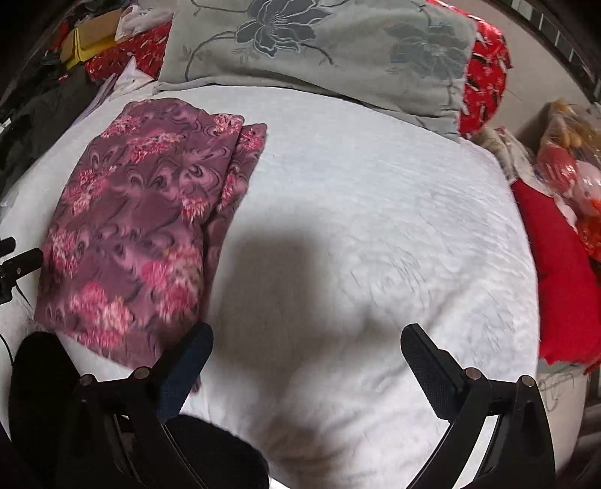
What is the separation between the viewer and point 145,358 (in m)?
0.121

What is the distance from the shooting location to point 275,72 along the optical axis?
314 mm

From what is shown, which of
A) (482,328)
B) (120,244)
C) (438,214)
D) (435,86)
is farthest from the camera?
(435,86)

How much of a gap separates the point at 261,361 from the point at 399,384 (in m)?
0.102

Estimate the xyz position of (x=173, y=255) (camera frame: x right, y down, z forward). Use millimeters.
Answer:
(-89, -1, 139)

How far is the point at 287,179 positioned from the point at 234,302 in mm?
129

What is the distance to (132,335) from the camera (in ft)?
0.405

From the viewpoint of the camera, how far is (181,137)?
18.1 centimetres

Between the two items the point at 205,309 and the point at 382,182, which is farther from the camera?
the point at 382,182

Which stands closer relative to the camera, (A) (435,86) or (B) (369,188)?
(B) (369,188)

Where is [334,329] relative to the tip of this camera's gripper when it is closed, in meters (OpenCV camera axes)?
(0.020, 0.016, 0.031)

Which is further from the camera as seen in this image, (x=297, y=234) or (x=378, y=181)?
(x=378, y=181)

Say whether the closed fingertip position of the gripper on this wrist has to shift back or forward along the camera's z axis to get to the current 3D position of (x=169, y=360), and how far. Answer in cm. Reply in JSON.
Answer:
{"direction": "back", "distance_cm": 5.7}

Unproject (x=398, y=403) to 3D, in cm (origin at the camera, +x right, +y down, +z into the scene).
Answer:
(6.9, 10.7, 13.5)

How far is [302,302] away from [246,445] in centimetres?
11.9

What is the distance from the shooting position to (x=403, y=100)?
0.997 ft

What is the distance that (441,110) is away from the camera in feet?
0.969

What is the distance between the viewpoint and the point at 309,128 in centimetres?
27.0

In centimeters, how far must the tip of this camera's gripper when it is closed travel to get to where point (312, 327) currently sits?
3.4

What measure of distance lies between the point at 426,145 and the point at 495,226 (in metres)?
0.161

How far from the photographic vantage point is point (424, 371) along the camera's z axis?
8.1cm

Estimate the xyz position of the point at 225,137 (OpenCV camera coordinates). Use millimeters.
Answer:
(-80, -120, 201)

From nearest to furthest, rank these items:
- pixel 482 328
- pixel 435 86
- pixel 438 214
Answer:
pixel 482 328
pixel 438 214
pixel 435 86

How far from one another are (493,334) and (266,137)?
1.090 ft

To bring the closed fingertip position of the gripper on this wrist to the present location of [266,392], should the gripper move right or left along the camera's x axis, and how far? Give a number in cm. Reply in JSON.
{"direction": "left", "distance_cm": 2.8}

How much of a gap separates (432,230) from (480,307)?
92 mm

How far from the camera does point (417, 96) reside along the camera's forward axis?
289 millimetres
